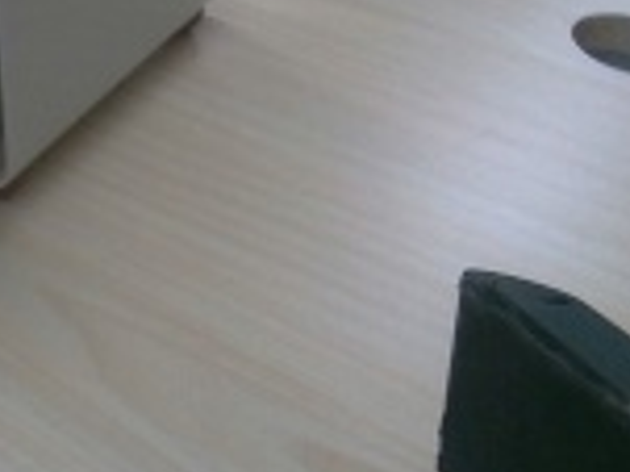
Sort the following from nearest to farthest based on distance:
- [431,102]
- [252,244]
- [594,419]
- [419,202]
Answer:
[594,419] → [252,244] → [419,202] → [431,102]

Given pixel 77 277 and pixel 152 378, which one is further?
pixel 77 277

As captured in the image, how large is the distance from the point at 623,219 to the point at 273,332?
13.1cm

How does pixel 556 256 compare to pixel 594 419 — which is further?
pixel 556 256

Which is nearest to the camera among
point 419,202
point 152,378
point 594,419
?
point 594,419

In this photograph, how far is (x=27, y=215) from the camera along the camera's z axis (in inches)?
10.94

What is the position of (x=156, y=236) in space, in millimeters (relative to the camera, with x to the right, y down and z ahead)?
(-50, 0, 281)

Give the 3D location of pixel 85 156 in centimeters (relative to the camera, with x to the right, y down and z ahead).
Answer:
(-7.8, -2.7, 30.3)

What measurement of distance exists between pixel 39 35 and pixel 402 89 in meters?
0.16

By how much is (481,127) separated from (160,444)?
0.600ft

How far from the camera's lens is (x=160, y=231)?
28.2 cm

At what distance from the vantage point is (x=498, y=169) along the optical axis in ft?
1.10

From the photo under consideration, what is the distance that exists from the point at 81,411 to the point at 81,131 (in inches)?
4.71

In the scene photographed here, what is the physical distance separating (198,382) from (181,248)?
51 millimetres

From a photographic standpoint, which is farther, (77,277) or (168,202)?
(168,202)

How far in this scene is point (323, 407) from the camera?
0.804 feet

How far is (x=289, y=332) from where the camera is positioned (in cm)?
26.2

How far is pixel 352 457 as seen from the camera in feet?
0.77

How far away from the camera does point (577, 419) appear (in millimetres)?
83

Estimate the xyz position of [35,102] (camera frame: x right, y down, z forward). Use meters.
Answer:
(-0.081, -0.039, 0.255)

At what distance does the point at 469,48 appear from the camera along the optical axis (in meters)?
0.39

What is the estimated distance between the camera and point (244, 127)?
0.33 meters

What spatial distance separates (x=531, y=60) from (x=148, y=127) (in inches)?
6.43
